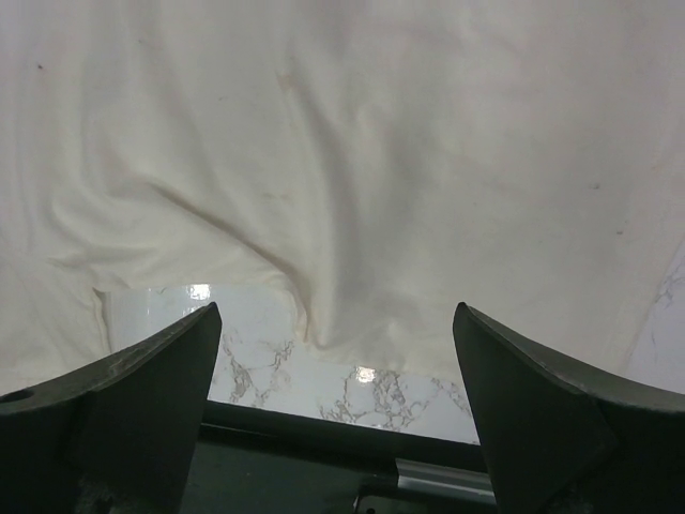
Depth reading at the cloth seen at (389, 161)?
A: 0.544 m
B: 0.793 m
C: 0.373 m
D: 0.256 m
D
Left of the end effector or right of it, where's the cloth seen at (389, 161)?
A: right
B: left
A
